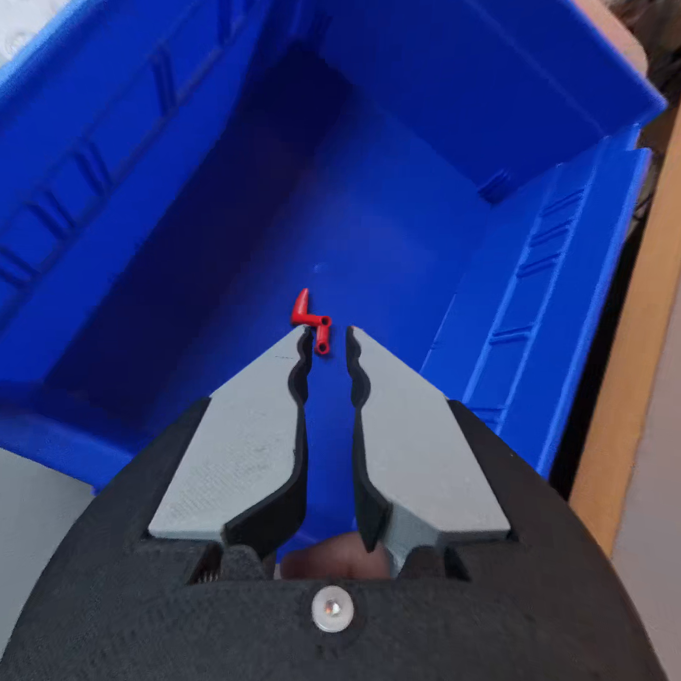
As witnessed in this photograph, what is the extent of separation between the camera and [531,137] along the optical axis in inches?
9.50

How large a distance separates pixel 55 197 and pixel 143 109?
0.167 feet

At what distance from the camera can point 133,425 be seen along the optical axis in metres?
0.178

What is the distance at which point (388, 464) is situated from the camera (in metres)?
0.075

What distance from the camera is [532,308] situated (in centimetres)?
19.0

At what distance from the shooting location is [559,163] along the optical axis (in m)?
0.247

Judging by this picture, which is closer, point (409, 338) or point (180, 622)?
point (180, 622)

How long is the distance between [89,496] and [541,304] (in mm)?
246

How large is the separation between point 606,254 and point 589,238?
19 millimetres

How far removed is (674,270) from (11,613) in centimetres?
42.1

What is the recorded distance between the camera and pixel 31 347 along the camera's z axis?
5.87 inches

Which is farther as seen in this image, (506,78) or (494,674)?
(506,78)

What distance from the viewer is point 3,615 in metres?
0.148

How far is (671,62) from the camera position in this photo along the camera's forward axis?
166.4 centimetres

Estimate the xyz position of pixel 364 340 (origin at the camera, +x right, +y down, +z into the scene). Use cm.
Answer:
(0.8, 0.1, 12.3)

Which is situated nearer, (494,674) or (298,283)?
(494,674)

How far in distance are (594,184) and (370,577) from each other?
233 mm

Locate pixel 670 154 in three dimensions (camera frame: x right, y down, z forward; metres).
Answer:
(0.263, -0.145, 0.303)

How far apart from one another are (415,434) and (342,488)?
14.5 centimetres

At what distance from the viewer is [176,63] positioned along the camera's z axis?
15.2 centimetres

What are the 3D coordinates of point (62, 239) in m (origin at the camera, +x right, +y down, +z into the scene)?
(-0.108, -0.038, 0.138)
